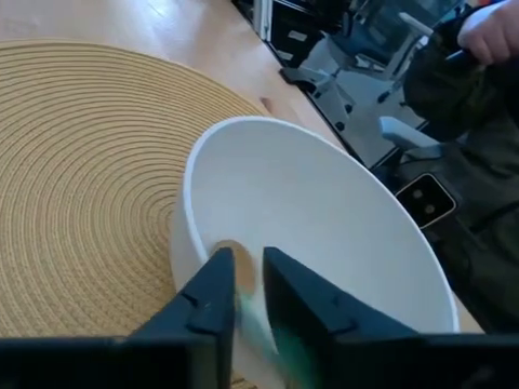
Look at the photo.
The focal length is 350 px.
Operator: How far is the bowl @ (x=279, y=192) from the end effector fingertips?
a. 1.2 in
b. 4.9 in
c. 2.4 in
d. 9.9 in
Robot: b
